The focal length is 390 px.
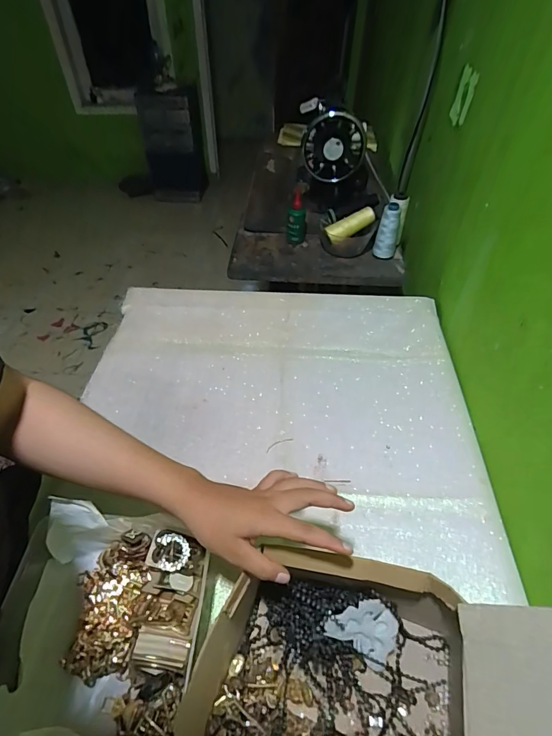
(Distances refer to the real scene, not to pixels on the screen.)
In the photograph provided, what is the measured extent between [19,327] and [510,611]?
2078 millimetres

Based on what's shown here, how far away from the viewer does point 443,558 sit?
17.93 inches

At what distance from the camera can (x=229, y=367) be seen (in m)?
0.667

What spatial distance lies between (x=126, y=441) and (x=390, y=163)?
1248mm

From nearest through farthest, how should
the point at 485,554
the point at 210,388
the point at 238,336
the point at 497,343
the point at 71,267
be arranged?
the point at 485,554
the point at 497,343
the point at 210,388
the point at 238,336
the point at 71,267

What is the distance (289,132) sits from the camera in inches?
52.53

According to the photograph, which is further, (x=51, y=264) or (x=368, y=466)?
(x=51, y=264)

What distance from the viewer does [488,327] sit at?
0.572 meters

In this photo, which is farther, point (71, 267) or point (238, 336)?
point (71, 267)

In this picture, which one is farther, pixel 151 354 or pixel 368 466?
pixel 151 354

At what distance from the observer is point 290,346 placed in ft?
2.314

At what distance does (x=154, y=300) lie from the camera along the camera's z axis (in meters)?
0.773

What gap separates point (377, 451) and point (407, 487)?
6.2 cm

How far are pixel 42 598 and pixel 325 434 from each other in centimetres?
39.4

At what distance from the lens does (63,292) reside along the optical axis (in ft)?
6.501

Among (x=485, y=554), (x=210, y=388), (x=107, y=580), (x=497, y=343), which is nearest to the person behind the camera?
(x=107, y=580)

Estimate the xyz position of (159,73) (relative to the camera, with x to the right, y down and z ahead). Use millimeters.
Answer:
(-623, -1564, 2150)

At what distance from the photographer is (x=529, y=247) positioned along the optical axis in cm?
51.8

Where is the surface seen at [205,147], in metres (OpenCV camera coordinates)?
(-0.445, -1.376, 2.519)

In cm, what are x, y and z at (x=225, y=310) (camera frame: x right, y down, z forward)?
(-9.8, -10.9, 75.8)

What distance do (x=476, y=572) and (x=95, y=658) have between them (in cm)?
41.3

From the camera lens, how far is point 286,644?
383 mm
